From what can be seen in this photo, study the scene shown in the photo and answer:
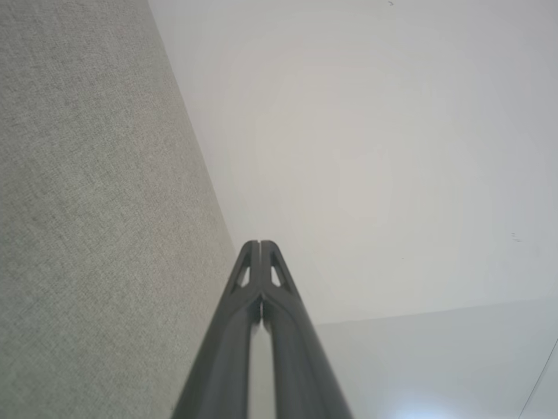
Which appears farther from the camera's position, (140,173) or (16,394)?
(140,173)

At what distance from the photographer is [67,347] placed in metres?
0.146

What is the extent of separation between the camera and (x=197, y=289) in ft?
0.968

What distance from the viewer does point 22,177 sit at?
0.133m

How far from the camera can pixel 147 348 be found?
205 mm

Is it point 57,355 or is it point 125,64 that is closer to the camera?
point 57,355

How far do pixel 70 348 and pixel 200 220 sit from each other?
201 mm

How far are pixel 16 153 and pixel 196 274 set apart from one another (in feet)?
0.652

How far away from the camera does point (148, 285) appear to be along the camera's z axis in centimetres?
21.6

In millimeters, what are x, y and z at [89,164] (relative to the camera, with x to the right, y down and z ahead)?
(-127, -30, 177)

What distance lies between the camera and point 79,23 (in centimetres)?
18.9

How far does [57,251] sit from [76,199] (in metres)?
0.034

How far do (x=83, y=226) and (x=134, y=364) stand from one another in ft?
0.341

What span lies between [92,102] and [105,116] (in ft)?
0.044

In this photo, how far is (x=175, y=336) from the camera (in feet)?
0.795

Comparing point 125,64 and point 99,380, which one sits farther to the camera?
point 125,64

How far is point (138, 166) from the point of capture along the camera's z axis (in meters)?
0.229

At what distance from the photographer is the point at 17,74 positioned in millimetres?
137

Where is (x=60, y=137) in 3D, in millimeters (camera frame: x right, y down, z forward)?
(-132, -43, 158)

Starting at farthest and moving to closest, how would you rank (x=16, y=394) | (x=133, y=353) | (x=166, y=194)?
(x=166, y=194) → (x=133, y=353) → (x=16, y=394)

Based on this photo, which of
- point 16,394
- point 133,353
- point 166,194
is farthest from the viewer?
point 166,194

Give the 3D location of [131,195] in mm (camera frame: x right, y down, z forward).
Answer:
(-116, -11, 213)

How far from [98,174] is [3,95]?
0.221 ft
